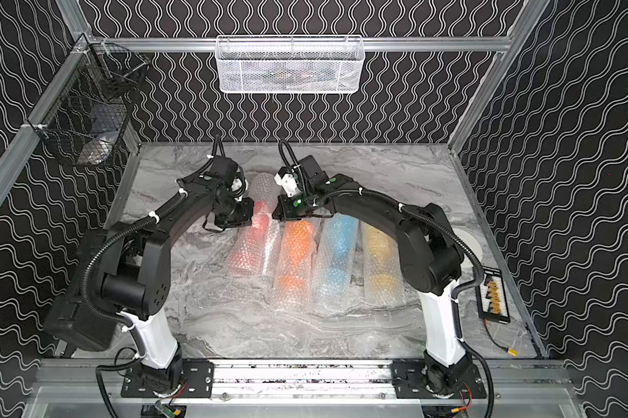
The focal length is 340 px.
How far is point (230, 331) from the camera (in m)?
0.831
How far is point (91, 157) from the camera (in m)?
0.789
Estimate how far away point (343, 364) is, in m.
0.791
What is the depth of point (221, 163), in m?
0.771
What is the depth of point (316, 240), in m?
0.924
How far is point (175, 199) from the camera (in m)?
0.609
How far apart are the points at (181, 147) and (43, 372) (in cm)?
74.9
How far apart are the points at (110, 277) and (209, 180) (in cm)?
26.4
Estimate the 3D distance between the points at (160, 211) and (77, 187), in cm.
49.3
